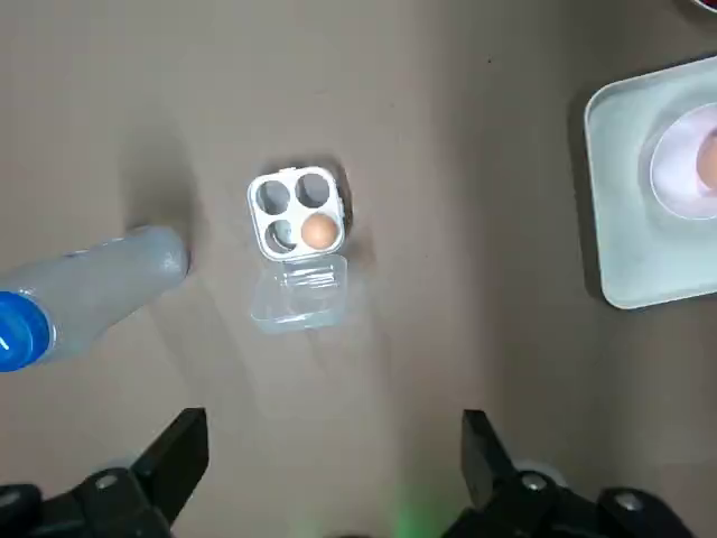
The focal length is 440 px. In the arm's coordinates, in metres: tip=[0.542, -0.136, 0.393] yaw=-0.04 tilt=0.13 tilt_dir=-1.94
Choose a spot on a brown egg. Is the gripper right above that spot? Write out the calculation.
Brown egg: at (319, 230)
Going straight down, the gripper lands at: (372, 236)
Gap right in the picture ≈ -0.057 m
Gap up in the picture ≈ 0.016 m
Picture right, in the arm's axes = (cos(yaw), sin(yaw)) = (cos(-0.04), sin(-0.04)) = (0.999, -0.040)
Picture up, in the arm's axes = (-sin(yaw), cos(yaw)) = (0.040, 0.999)
Move = gap right × picture right + gap up × picture up = -0.057 × (0.999, -0.040) + 0.016 × (0.040, 0.999) = (-0.056, 0.018) m
New position = tip + move = (0.542, -0.136) + (-0.056, 0.018) = (0.486, -0.118) m
Length of the move = √((-0.056)² + 0.018²) = 0.059 m
Lined up (within 0.02 m)? 0.059 ≥ 0.02, so no
